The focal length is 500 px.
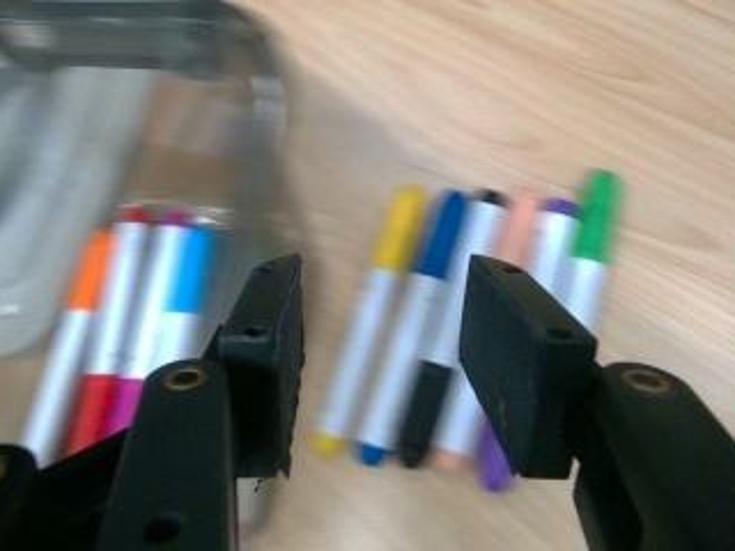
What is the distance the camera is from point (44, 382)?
0.810ft

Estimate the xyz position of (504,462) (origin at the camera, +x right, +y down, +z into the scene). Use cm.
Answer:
(5.6, 7.8, 21.1)

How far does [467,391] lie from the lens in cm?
22.3

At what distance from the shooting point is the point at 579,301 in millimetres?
226

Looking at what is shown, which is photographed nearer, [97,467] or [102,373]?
[97,467]

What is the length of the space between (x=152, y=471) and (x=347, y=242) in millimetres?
214

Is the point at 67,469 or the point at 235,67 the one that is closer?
the point at 67,469

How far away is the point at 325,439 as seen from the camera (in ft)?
0.74

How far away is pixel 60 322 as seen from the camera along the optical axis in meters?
0.26

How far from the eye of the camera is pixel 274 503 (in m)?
0.23

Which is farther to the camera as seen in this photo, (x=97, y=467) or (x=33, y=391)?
(x=33, y=391)

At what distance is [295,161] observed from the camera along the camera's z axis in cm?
28.0

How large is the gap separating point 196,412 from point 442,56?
273 mm

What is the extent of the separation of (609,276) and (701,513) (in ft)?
0.68

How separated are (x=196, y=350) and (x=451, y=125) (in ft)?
0.58

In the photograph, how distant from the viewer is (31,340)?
0.26 meters

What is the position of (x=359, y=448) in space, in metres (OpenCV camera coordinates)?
(-0.004, 0.077, 0.222)

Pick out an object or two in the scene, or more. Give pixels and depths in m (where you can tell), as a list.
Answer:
- box [76,173]: 0.290 m
- loose markers [449,322]
